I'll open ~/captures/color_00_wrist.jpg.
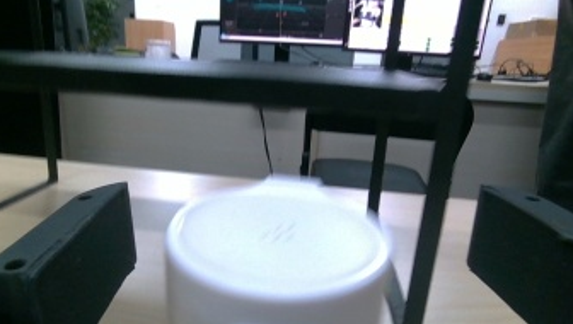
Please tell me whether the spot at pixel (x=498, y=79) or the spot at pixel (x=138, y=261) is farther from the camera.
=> The spot at pixel (x=498, y=79).
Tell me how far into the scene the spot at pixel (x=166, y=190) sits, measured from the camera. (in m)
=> 0.48m.
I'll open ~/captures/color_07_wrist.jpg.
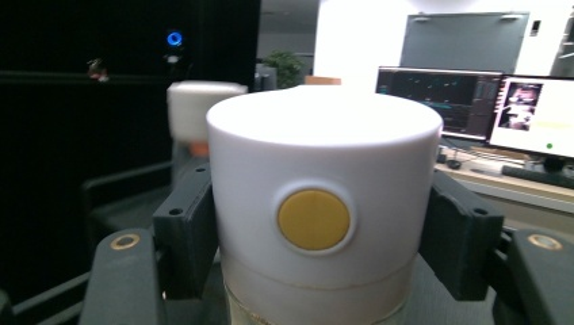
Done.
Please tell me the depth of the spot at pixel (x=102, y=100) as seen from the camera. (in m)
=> 1.42m.
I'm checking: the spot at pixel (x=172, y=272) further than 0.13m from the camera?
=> No.
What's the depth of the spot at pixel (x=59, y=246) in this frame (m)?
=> 1.43m.
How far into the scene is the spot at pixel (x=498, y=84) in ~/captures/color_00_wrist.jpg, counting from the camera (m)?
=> 1.40m.
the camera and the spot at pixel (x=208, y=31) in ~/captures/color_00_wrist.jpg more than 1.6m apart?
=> Yes.
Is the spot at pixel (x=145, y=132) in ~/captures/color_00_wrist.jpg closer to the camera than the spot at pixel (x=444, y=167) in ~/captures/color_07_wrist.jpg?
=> No.
